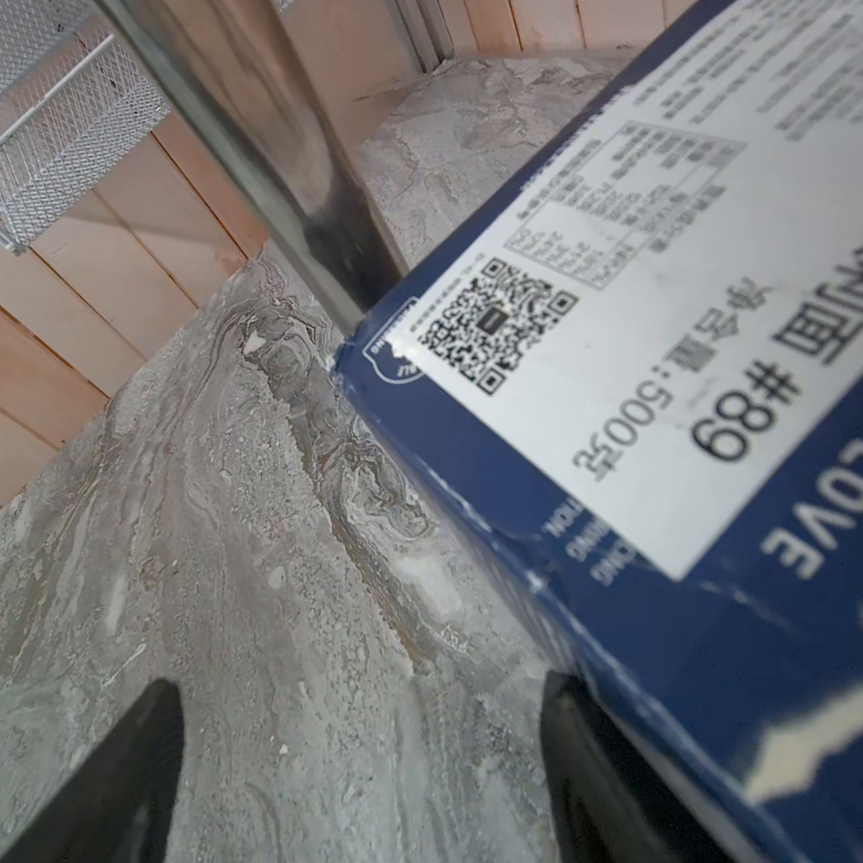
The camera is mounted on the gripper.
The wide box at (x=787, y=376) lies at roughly 74 millimetres from the camera.
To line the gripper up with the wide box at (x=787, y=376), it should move 58 millimetres to the right and 55 millimetres up.
